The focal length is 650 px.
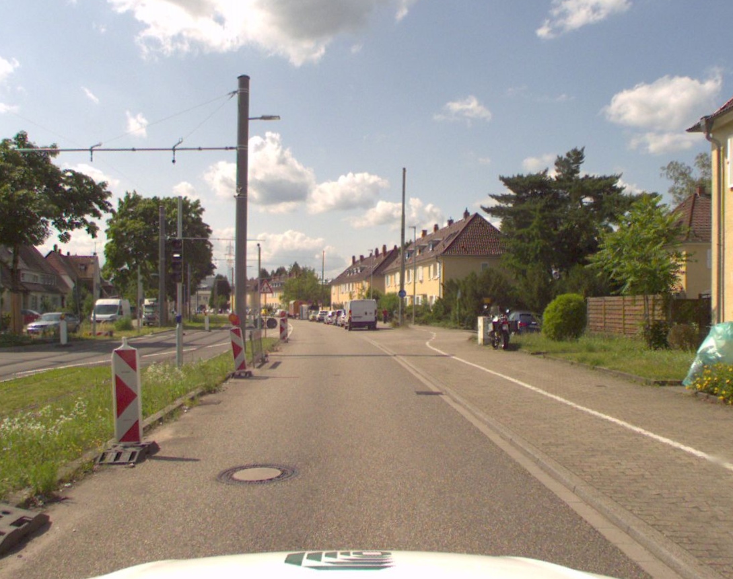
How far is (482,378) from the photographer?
13957 mm

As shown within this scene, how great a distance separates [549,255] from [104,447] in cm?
4877

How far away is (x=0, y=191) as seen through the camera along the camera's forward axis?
2759 centimetres

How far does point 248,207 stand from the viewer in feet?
77.4

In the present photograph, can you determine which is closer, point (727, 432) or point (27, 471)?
point (27, 471)

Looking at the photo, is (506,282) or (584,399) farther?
(506,282)

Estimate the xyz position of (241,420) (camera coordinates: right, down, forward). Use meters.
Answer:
(-1.80, 1.84, 9.15)

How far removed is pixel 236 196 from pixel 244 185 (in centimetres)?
49

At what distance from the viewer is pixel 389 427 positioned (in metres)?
8.33

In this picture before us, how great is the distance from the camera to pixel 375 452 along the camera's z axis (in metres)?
6.87

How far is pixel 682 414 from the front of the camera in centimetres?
913

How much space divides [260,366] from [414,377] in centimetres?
577

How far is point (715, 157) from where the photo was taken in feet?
59.7

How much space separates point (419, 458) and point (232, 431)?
2.73 metres

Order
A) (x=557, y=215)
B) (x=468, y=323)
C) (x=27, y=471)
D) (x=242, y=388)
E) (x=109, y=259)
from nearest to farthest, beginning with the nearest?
(x=27, y=471) < (x=242, y=388) < (x=468, y=323) < (x=557, y=215) < (x=109, y=259)

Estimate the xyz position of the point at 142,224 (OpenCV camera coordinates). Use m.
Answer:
(-20.32, -5.77, 57.80)

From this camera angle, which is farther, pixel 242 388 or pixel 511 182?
pixel 511 182

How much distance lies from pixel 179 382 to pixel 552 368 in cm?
877

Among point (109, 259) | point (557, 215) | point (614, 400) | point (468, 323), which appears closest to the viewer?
point (614, 400)

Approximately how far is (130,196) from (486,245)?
110 ft

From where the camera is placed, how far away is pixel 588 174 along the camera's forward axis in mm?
57619

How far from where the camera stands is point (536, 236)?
5239 centimetres

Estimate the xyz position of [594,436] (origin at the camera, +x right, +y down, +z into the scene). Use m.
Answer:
(2.59, 1.67, 7.64)
